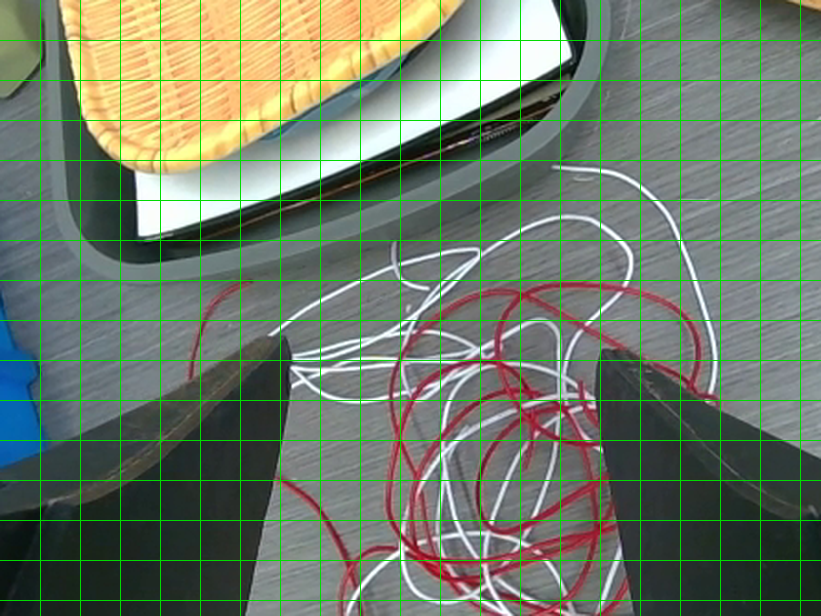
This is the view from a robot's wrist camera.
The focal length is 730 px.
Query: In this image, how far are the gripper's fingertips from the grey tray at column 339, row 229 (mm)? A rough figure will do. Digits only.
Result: 132
